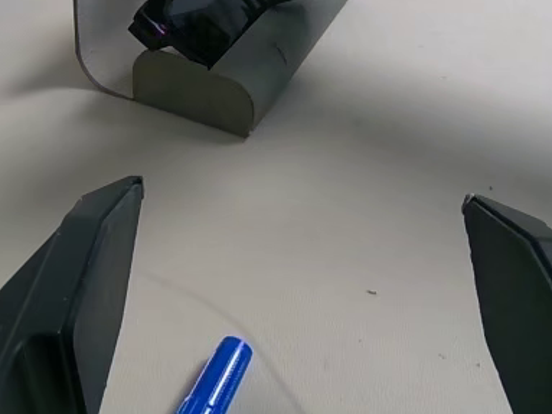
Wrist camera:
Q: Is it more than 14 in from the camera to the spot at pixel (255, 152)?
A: No
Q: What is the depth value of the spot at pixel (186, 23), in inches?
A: The depth is 9.1 in.
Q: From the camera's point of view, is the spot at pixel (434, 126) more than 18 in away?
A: No
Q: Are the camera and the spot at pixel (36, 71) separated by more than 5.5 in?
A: Yes
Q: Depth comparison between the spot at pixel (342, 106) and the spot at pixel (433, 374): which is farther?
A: Looks like the spot at pixel (342, 106).
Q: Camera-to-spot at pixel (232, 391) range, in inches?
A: 6.1 in or so.
